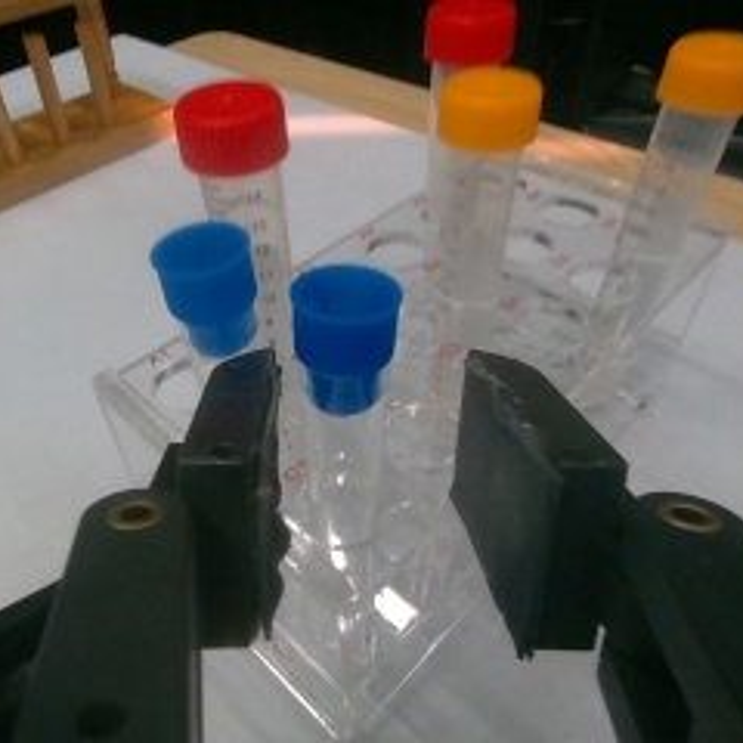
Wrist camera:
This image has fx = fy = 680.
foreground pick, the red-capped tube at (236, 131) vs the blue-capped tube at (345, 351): The blue-capped tube.
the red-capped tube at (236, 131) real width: 0.8in.
